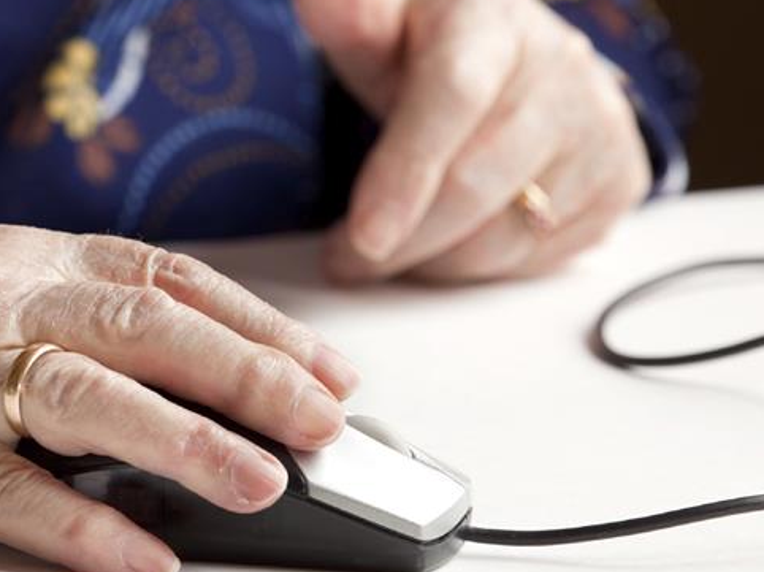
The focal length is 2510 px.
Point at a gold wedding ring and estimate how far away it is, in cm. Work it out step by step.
Location: (21, 382)
Opposite edges: (7, 423), (38, 341)
Apparent size = √((38 − 7)² + (423 − 341)²) = 88 px
True size ≈ 2.0 cm
Distance = focal length × true size / apparent size = 2510 × 2.0 / 88 = 57.0 cm
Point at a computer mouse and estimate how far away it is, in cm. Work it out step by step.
Location: (313, 512)
Opposite edges: (18, 449), (468, 512)
Apparent size = √((468 − 18)² + (512 − 449)²) = 454 px
True size ≈ 10.2 cm
Distance = focal length × true size / apparent size = 2510 × 10.2 / 454 = 56.4 cm
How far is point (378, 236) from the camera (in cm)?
72.6
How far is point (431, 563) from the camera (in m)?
0.562
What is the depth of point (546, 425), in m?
0.642
